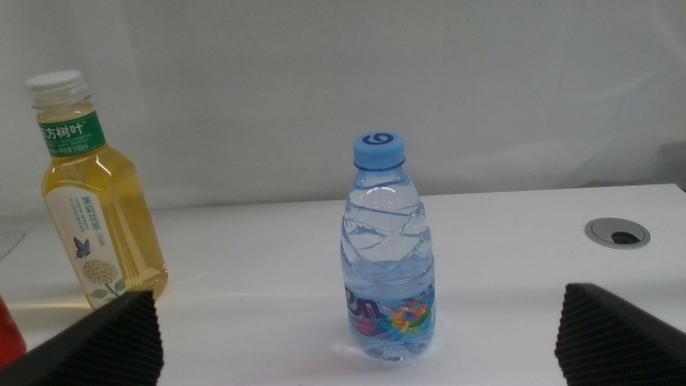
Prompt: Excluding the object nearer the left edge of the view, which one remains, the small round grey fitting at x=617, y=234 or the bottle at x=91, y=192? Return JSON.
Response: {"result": "the small round grey fitting"}

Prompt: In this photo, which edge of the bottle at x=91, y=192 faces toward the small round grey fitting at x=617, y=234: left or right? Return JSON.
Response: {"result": "right"}

